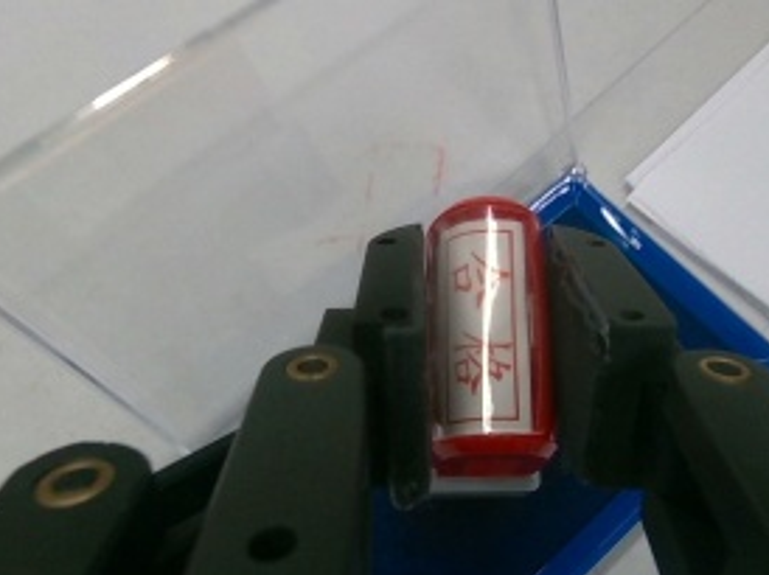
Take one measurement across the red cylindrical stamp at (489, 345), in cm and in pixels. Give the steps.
Actual span ≈ 5.0 cm
Opposite edges: (484, 197), (495, 475)
Span in the image = √((495 − 484)² + (475 − 197)²) = 278 px
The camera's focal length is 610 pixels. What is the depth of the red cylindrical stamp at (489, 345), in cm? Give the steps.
Distance from the camera = focal length × actual span ÷ span in the image = 610 × 5.0 ÷ 278 = 11.0 cm
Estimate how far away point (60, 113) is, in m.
0.217
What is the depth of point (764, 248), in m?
0.187
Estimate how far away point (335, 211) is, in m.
0.199
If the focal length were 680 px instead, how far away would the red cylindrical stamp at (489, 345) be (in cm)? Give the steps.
Distance from the camera = focal length × actual span ÷ span in the image = 680 × 5.0 ÷ 278 = 12.2 cm
